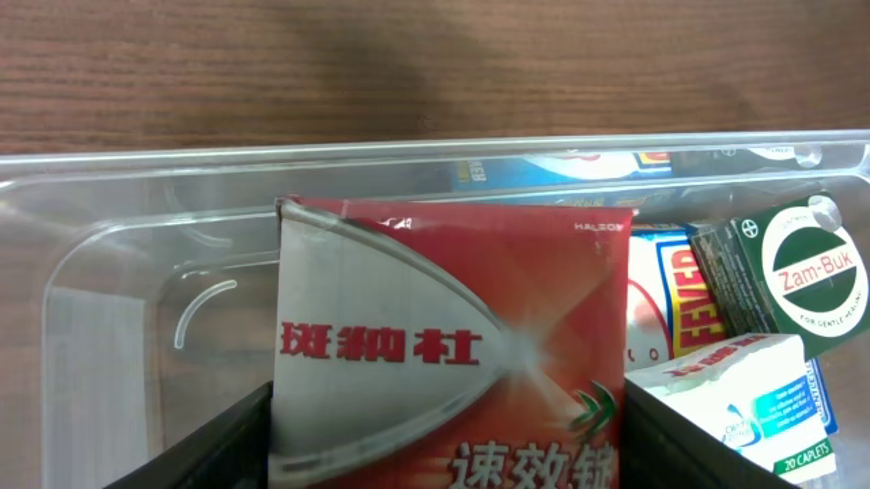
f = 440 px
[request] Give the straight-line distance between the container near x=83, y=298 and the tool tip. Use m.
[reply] Roughly 0.14 m.
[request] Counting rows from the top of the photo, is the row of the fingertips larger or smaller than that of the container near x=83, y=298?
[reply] Larger.
